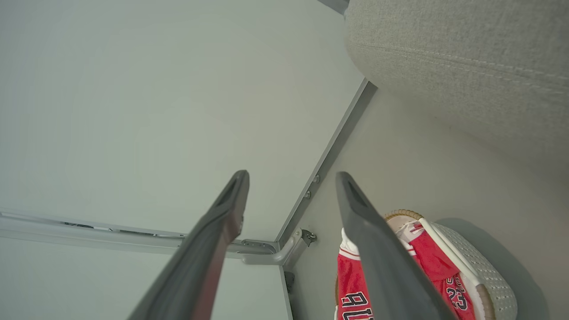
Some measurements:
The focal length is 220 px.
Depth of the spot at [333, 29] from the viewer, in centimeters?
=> About 60.9 centimeters
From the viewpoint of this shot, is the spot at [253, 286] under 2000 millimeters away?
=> Yes
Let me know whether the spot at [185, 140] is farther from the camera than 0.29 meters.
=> Yes
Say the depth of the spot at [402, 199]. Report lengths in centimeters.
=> About 55.9 centimeters
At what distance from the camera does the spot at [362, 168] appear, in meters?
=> About 0.718 meters
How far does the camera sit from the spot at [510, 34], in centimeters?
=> About 13.7 centimeters
